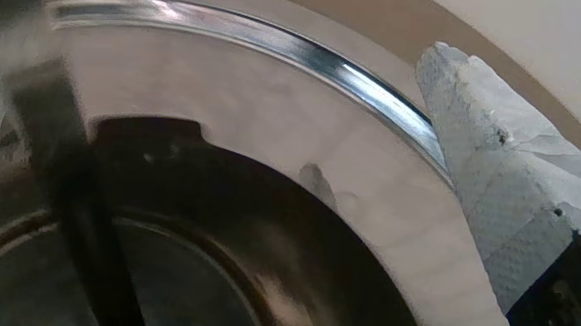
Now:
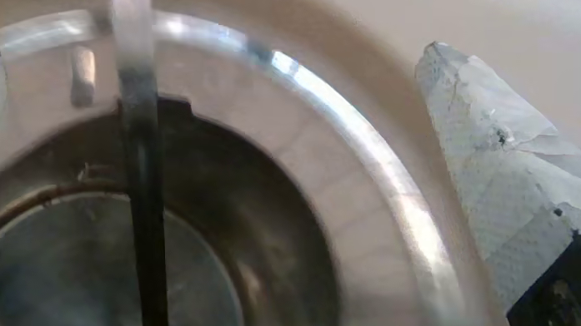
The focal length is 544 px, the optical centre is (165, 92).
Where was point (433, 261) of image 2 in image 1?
out of view
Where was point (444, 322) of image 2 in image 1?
out of view
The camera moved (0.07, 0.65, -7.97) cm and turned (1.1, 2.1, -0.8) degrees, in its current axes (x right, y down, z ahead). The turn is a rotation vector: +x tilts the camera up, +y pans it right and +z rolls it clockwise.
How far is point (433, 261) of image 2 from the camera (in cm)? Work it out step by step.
Same point in image 1: out of view, so can't triangulate
Depth ≈ 22.1 cm
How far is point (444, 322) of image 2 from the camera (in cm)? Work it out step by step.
Same point in image 1: out of view, so can't triangulate
Depth ≈ 21.1 cm
